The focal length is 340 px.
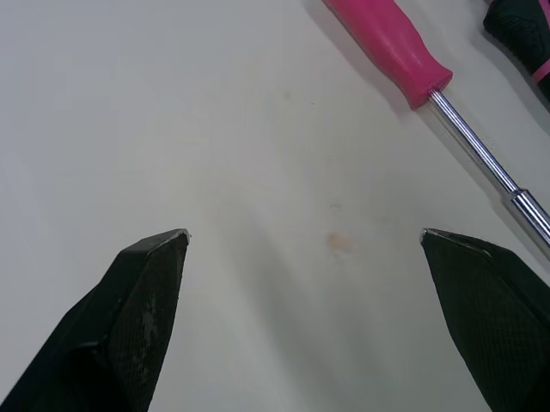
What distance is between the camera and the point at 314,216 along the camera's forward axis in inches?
6.51

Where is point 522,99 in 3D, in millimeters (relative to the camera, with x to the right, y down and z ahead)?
(112, -50, 154)

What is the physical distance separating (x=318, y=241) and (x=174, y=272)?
86 mm

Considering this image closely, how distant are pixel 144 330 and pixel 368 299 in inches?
4.30

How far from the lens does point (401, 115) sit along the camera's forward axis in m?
0.165

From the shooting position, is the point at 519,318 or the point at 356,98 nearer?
the point at 519,318

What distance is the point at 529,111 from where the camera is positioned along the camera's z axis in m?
0.153

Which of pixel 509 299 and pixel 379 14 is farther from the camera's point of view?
pixel 379 14

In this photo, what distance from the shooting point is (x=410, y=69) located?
5.99 inches

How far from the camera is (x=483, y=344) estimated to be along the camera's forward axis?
0.237ft

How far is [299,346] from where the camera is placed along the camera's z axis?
0.155 metres

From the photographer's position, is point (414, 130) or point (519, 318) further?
point (414, 130)

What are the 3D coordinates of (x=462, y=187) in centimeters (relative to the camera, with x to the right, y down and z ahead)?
(8.5, -0.9, 15.4)

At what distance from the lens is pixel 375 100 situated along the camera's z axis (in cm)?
17.0

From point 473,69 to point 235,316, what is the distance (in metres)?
0.166

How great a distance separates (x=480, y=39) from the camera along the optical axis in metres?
0.163

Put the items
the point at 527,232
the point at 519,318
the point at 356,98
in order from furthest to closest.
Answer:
the point at 356,98, the point at 527,232, the point at 519,318

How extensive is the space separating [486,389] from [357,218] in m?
0.096

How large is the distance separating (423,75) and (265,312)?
130 millimetres

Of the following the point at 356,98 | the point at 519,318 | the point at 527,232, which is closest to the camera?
the point at 519,318

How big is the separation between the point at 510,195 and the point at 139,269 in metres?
0.149

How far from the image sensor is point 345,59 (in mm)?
177

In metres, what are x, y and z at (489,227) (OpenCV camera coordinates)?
(0.093, 0.008, 0.148)
